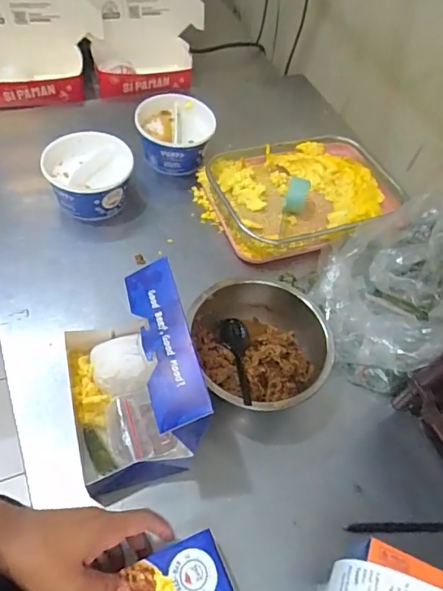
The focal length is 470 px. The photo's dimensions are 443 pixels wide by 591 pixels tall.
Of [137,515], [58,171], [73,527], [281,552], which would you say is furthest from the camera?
[58,171]

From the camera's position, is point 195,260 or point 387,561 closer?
point 387,561

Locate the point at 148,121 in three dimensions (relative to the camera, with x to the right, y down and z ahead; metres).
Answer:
(-0.119, -0.284, 0.771)

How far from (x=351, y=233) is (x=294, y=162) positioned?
0.600 feet

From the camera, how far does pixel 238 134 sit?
3.046 feet

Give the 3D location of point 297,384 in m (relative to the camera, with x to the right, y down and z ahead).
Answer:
(0.089, 0.104, 0.552)

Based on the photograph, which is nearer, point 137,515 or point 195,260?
point 137,515

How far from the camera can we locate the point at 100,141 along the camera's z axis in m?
0.704

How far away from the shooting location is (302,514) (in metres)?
0.494

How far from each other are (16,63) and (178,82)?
1.003 ft

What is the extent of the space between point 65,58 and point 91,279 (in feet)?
1.689

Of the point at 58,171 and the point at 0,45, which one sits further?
the point at 0,45

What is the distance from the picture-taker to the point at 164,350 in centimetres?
43.3

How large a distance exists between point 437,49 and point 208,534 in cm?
92.8

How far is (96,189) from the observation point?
25.41 inches

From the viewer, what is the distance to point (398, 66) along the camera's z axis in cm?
100.2

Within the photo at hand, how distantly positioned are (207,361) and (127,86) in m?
0.586

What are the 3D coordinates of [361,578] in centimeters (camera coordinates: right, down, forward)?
(11.0, 22.1, 37.0)

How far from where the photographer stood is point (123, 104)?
2.920 feet

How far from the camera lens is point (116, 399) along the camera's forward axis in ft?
1.683

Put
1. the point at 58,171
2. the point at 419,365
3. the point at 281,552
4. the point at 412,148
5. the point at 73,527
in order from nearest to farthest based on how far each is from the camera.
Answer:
the point at 73,527 → the point at 281,552 → the point at 419,365 → the point at 58,171 → the point at 412,148

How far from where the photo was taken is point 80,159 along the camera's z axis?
0.694m

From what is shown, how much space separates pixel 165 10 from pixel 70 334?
684 millimetres
